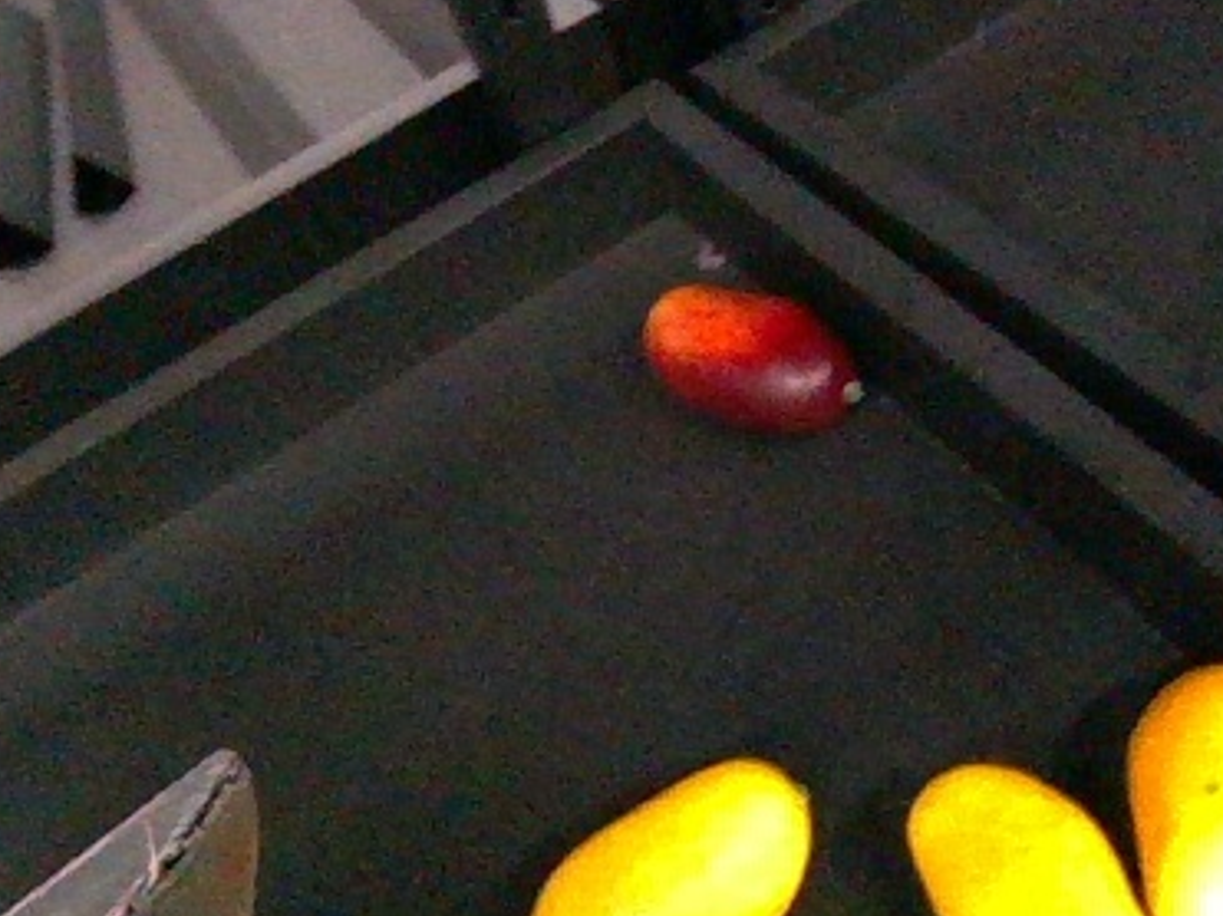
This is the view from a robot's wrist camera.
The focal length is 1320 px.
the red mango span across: 66 mm
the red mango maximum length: 113 mm
